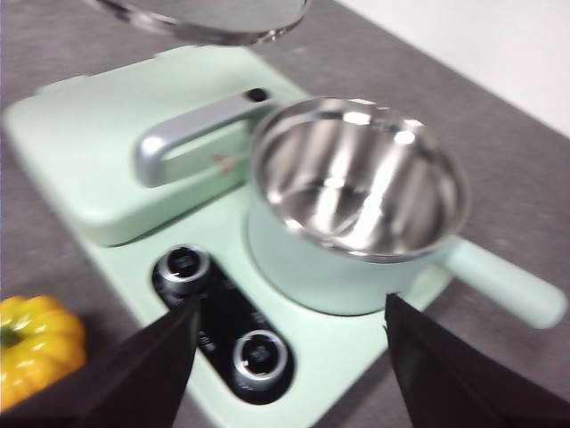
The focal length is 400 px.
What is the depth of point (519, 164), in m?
0.557
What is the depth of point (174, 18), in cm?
25.9
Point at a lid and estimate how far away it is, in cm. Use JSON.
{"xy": [197, 21], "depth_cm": 26.8}
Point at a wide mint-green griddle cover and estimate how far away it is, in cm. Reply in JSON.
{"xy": [74, 133], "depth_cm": 33.3}
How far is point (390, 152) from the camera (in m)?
0.337
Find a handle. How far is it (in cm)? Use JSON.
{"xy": [525, 294], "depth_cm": 26.9}
